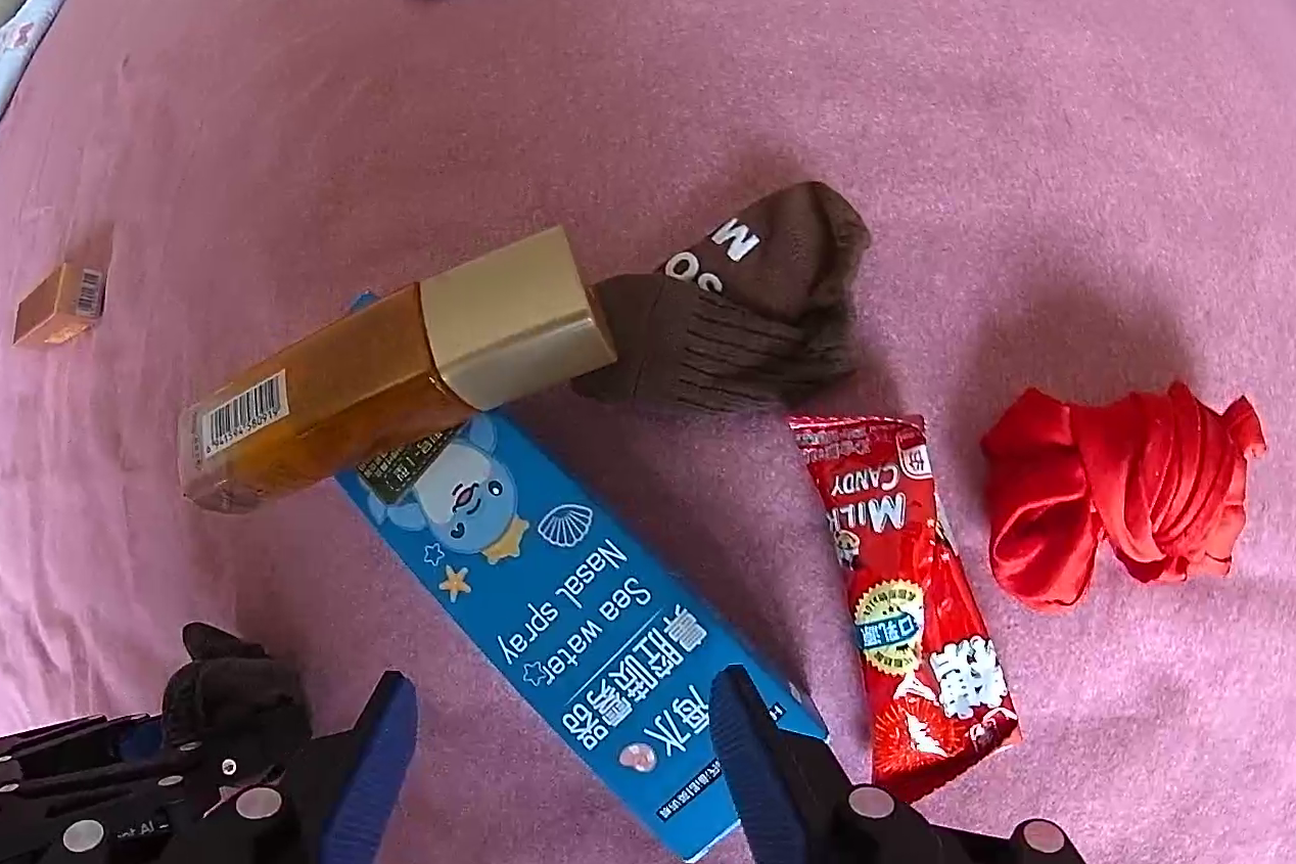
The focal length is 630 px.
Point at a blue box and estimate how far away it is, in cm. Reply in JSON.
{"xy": [594, 632], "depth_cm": 14.0}
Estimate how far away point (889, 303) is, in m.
0.156
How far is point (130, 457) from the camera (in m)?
0.283
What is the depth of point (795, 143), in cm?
16.6
